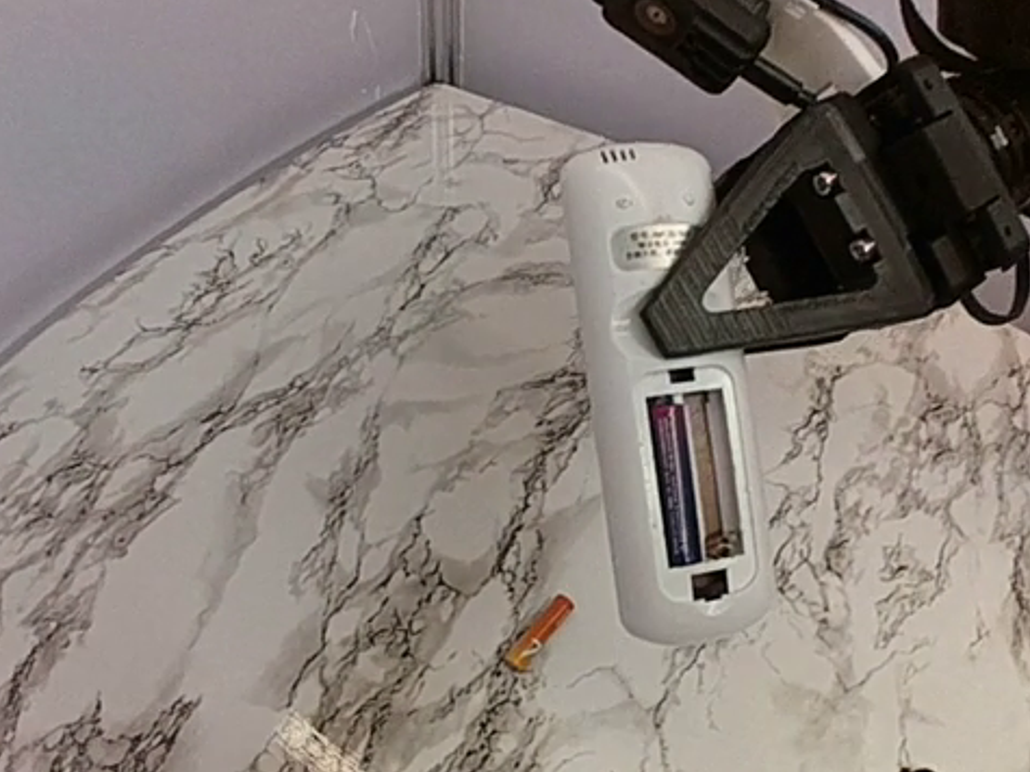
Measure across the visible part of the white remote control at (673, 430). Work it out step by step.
Physical span: about 13.9 cm
Opposite edges: (633, 145), (704, 639)
Apparent span = sqrt((704 - 633)^2 + (639 - 145)^2) = 499 px
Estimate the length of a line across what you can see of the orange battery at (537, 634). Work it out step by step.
Physical span: about 4.2 cm
Opposite edges: (513, 666), (566, 597)
Apparent span = sqrt((566 - 513)^2 + (666 - 597)^2) = 87 px
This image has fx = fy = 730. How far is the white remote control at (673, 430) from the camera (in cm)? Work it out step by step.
Depth = focal length * physical span / apparent span = 730 * 13.9 / 499 = 20.3 cm
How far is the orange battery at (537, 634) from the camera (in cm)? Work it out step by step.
Depth = focal length * physical span / apparent span = 730 * 4.2 / 87 = 35.2 cm
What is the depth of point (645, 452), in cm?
19.2
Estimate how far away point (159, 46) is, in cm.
44.7
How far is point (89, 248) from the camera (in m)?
0.48
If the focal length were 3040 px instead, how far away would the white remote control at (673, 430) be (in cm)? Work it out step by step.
Depth = focal length * physical span / apparent span = 3040 * 13.9 / 499 = 84.7 cm
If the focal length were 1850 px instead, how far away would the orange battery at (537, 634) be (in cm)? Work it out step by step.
Depth = focal length * physical span / apparent span = 1850 * 4.2 / 87 = 89.3 cm
